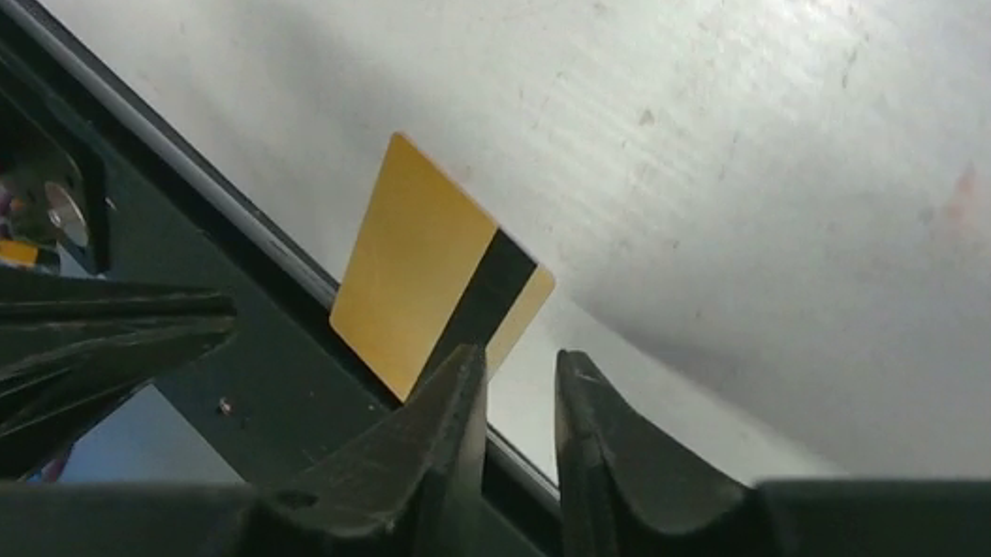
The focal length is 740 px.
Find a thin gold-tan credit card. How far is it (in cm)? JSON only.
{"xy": [439, 281], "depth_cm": 19.3}
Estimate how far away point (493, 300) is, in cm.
18.3
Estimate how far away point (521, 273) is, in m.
0.172
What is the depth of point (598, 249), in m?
0.155
